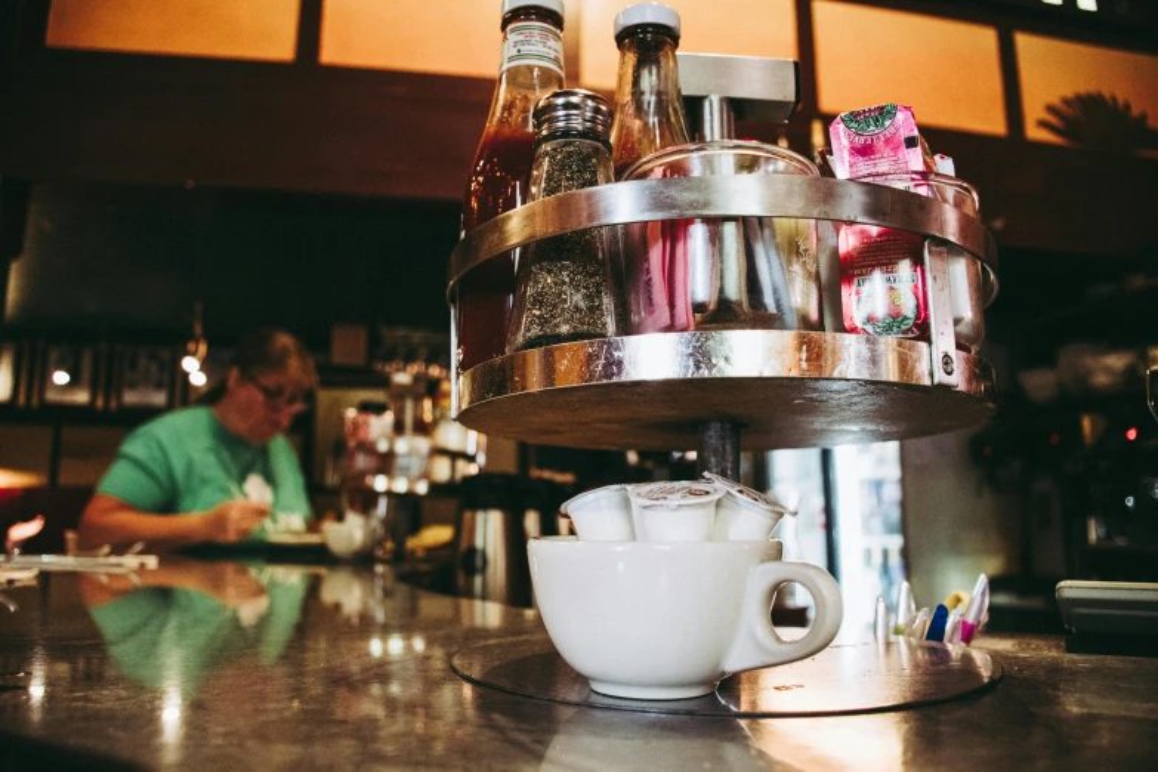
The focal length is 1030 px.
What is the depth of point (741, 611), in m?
0.41
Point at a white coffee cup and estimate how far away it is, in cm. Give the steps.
Pixel: (673, 611)
Edge pixels: (540, 608), (842, 614)
Span in the image = √((842 − 540)² + (614 − 608)²) = 302 px
True span ≈ 11.9 cm
Distance from the camera = focal length × true span ÷ span in the image = 1030 × 11.9 ÷ 302 = 40.6 cm
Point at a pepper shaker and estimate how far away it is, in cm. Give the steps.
Pixel: (573, 255)
Edge pixels: (558, 340), (576, 89)
Span in the image = √((576 − 558)² + (340 − 89)²) = 252 px
True span ≈ 11.6 cm
Distance from the camera = focal length × true span ÷ span in the image = 1030 × 11.6 ÷ 252 = 47.4 cm
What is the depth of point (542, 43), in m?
0.53
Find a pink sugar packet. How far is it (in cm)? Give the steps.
Pixel: (876, 142)
Edge pixels: (833, 144), (920, 139)
Span in the image = √((920 − 833)² + (144 − 139)²) = 87 px
True span ≈ 4.1 cm
Distance from the camera = focal length × true span ÷ span in the image = 1030 × 4.1 ÷ 87 = 48.5 cm
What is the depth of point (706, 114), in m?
0.62
